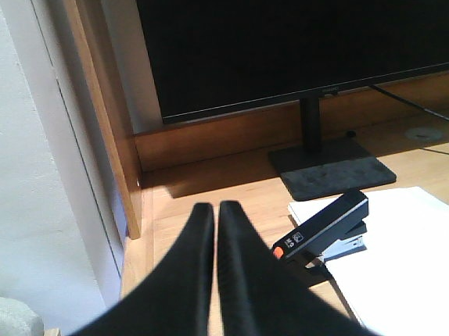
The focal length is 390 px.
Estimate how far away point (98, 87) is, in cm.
50.7
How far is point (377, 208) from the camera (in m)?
0.536
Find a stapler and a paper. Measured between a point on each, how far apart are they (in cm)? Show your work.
Stapler: pixel (329, 236), depth ≈ 44.9 cm
Paper: pixel (409, 285), depth ≈ 41.3 cm
Offset across the image ≈ 8.5 cm
Depth offset = 44.9 − 41.3 = 3.6 cm
Distance = √(offset across the image² + depth offset²) = √(8.5² + 3.6²) = 9.2 cm
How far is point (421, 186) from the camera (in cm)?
56.6
